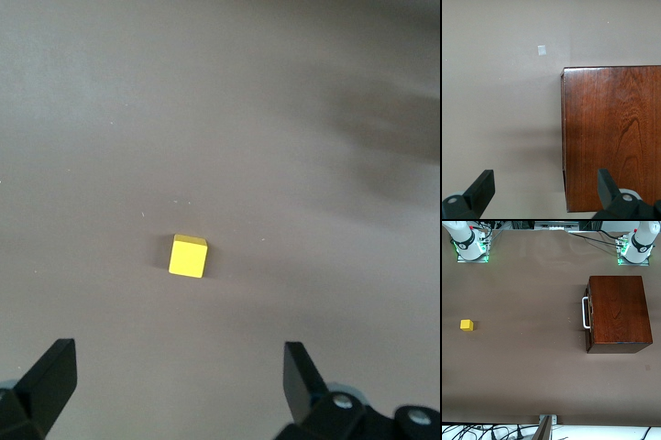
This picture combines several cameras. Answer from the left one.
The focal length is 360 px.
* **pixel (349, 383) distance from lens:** 634 mm.
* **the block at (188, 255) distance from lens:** 518 mm.
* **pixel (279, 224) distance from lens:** 572 mm.
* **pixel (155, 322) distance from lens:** 582 mm.
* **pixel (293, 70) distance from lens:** 532 mm.
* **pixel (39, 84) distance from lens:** 502 mm.
